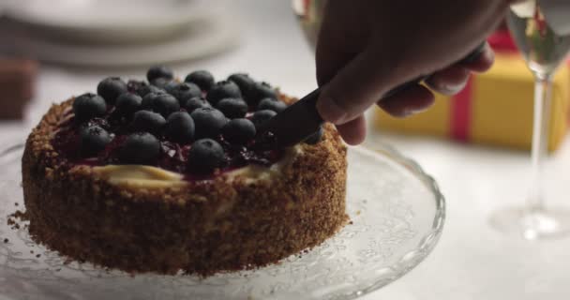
Prompt: What would a ruler say the cake at x=179, y=176 is, lengthwise? Tell me briefly.
Response: Around 7.0 inches long.

Prompt: Let's figure out how wide the blueberry at x=140, y=149 is. Tell me briefly.
Response: The blueberry at x=140, y=149: about 0.9 inches.

Prompt: Who's farther from the camera here, the knife at x=309, y=116 or the white plate in background at x=135, y=53? Answer in a sentence.
Response: I think the white plate in background.

Prompt: Please estimate the real-world length of the white plate in background at x=135, y=53, taking its longest visible dimension. Tell me briefly.
Response: 8.1 inches, roughly.

Prompt: please estimate depth for the blueberry at x=140, y=149
Answer in a sentence.
Response: The blueberry at x=140, y=149 sits about 25.0 inches away.

